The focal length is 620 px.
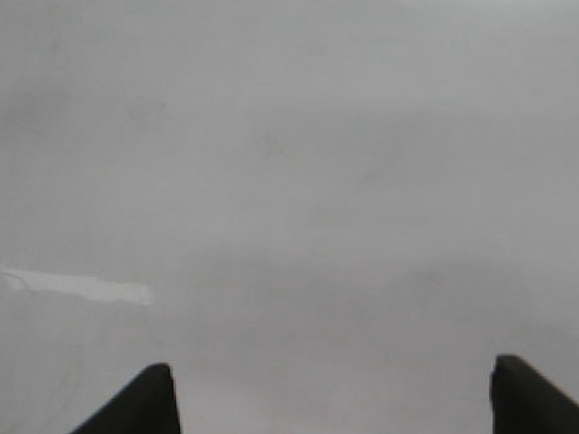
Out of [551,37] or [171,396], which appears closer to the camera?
[171,396]

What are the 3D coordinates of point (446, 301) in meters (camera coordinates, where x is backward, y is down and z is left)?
(-0.214, 0.030, -0.055)

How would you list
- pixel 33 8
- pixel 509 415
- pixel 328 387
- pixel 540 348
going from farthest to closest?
pixel 33 8 → pixel 328 387 → pixel 540 348 → pixel 509 415

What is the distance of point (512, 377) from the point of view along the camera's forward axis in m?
0.10

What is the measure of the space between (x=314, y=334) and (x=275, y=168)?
6.4 cm

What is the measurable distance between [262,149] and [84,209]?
7.9 cm

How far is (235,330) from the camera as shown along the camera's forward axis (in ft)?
0.78

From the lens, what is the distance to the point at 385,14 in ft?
0.73

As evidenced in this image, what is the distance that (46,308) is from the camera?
0.861 feet

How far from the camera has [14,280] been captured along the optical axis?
26.7 centimetres

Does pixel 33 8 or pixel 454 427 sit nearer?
pixel 454 427

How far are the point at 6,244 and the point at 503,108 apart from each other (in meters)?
0.20

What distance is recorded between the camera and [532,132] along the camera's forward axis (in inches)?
8.13

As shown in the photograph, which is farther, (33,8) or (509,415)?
(33,8)

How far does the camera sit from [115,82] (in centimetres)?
25.5

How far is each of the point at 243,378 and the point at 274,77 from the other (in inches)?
4.50

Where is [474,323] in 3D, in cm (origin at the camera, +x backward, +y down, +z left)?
(-21.1, 3.7, -6.4)

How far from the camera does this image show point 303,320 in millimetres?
229

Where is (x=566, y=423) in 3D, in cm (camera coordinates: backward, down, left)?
(-8.6, 3.0, -4.0)

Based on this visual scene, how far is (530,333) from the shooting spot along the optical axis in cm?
20.5

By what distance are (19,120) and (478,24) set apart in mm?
186

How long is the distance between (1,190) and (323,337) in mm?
149

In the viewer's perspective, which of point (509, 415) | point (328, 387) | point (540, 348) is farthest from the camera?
point (328, 387)
